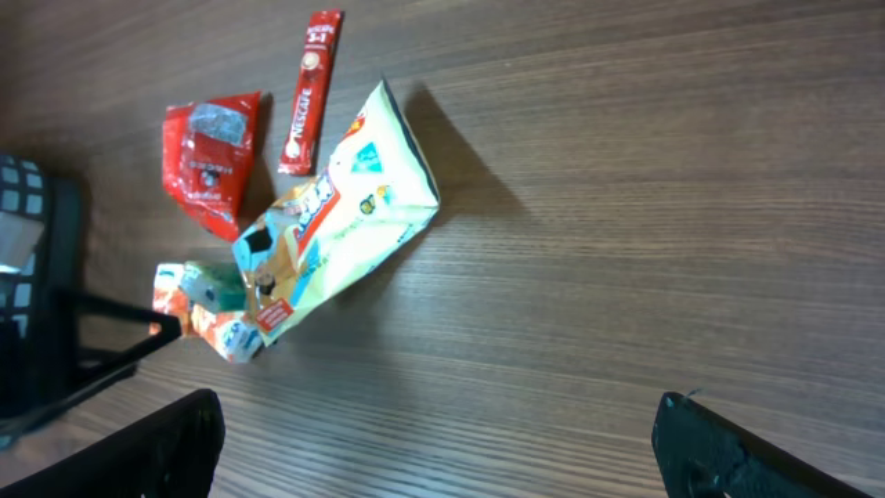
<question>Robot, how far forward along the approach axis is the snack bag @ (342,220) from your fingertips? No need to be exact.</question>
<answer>24 cm</answer>
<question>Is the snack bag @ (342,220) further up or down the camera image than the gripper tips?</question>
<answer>up</answer>
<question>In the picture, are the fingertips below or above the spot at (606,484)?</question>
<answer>above</answer>
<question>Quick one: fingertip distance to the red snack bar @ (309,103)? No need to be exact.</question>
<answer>38 cm</answer>
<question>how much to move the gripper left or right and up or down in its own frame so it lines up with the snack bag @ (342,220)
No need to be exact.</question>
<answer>7 cm left, 5 cm down</answer>
